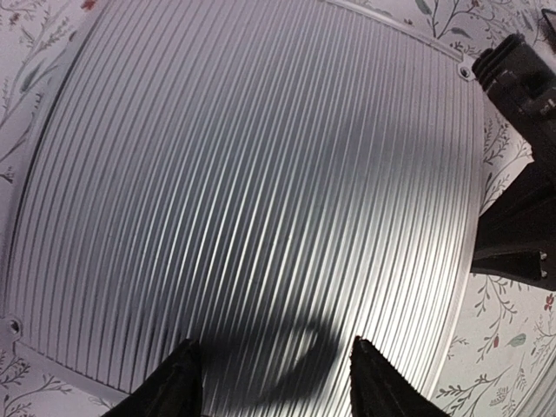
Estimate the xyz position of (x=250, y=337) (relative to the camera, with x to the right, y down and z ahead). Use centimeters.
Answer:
(-0.9, 4.7, 9.8)

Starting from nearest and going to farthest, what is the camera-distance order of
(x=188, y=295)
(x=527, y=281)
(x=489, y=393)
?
1. (x=188, y=295)
2. (x=527, y=281)
3. (x=489, y=393)

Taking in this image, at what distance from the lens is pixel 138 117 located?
10.1 cm

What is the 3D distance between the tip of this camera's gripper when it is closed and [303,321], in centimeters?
1.6

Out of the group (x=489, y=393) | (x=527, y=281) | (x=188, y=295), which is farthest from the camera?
(x=489, y=393)

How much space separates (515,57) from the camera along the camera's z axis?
64 mm

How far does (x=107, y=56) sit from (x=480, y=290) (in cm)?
27.0

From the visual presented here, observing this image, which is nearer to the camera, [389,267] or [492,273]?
[389,267]

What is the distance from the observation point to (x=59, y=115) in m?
0.10

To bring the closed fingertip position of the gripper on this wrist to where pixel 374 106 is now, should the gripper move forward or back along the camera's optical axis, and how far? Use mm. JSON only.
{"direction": "forward", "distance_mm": 19}

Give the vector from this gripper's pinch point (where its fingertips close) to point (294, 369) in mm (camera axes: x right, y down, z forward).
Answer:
(7, 9, 4)

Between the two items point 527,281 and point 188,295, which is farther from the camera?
point 527,281

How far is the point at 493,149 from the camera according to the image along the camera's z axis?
19.2 cm

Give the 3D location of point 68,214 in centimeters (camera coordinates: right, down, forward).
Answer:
(-7.9, 0.4, 9.4)

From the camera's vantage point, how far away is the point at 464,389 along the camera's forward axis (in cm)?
16.9

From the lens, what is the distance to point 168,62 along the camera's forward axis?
0.10 meters

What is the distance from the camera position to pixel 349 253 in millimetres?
105

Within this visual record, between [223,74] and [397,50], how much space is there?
0.08 meters

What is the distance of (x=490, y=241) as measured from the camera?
0.416ft

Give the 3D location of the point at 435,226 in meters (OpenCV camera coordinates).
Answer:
(0.067, 0.009, 0.111)

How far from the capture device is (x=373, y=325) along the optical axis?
0.10m

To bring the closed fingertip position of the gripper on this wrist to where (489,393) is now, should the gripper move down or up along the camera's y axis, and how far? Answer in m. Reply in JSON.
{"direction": "down", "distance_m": 0.111}

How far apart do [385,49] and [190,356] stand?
0.15 m

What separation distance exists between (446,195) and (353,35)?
82 mm

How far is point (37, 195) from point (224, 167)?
0.260 feet

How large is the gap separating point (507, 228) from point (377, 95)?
9.5 centimetres

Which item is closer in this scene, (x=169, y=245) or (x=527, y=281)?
(x=169, y=245)
